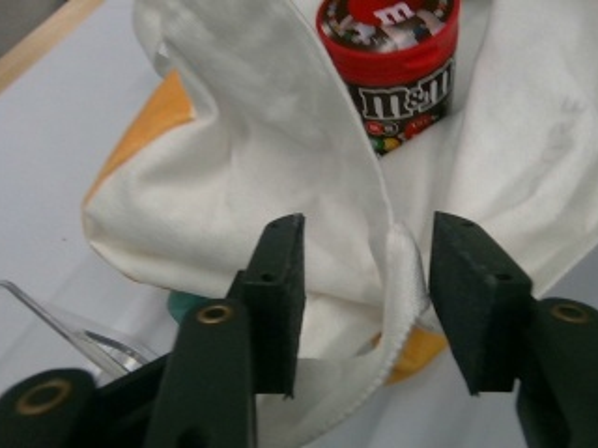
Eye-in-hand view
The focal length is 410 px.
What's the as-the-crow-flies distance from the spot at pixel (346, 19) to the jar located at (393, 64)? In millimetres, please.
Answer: 32 mm.
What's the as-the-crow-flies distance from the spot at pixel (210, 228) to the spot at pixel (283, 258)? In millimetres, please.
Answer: 73 mm.
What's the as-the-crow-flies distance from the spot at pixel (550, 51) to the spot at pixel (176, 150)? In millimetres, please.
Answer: 160 mm.
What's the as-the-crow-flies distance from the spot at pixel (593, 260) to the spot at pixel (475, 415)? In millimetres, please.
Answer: 87 mm.
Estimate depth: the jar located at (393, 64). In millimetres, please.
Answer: 166 mm.
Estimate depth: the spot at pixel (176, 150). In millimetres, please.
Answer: 153 mm.
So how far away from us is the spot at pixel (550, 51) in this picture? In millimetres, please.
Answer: 166 mm.
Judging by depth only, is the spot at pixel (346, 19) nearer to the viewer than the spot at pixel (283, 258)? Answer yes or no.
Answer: No.
